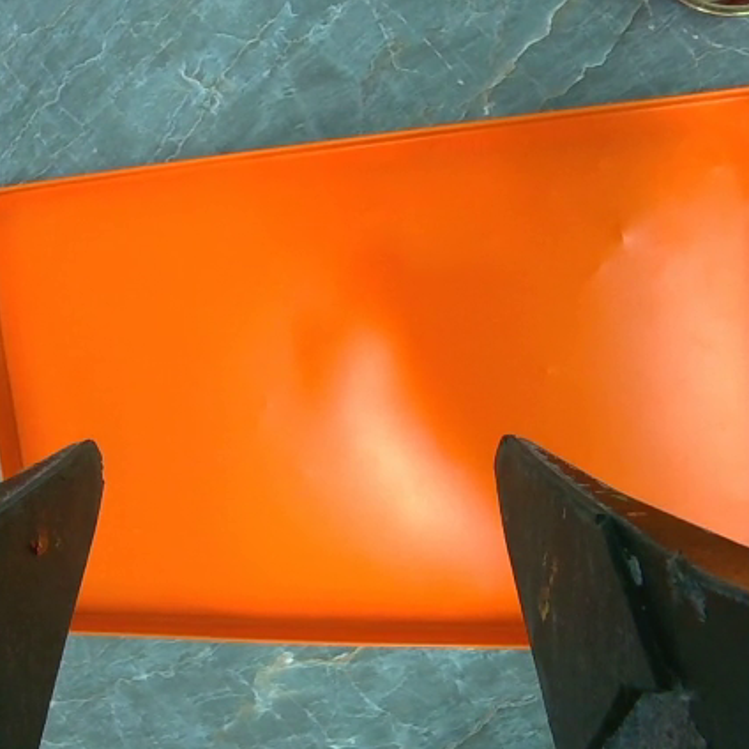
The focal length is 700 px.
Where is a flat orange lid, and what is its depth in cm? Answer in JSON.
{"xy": [401, 364], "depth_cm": 27.7}
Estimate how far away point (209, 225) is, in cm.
28.5
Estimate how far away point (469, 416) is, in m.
0.275
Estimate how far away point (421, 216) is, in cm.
26.6
